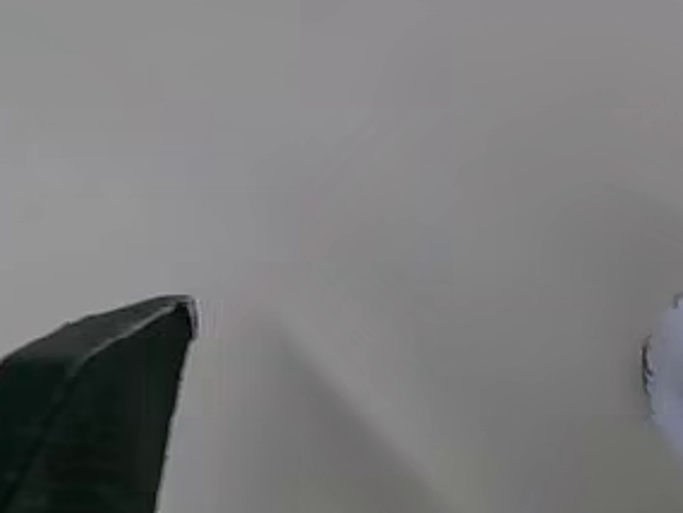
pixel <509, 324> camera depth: 12.6 cm.
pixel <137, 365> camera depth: 9.0 cm.
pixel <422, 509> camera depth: 12.3 cm.
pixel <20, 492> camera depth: 6.7 cm.
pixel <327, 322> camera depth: 13.0 cm.
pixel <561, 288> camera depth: 12.5 cm.
